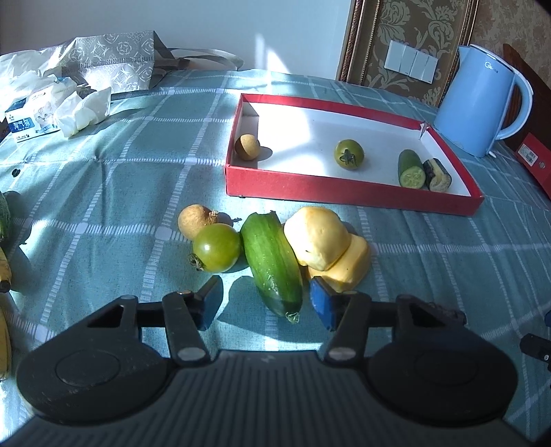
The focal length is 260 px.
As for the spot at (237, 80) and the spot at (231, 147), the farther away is the spot at (237, 80).
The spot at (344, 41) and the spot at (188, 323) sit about 0.692 m from each other.
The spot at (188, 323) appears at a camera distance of 0.076 m.
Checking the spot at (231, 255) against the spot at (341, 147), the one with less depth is the spot at (231, 255).
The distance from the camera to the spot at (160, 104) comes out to 0.363 m.
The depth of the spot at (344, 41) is 0.518 m.
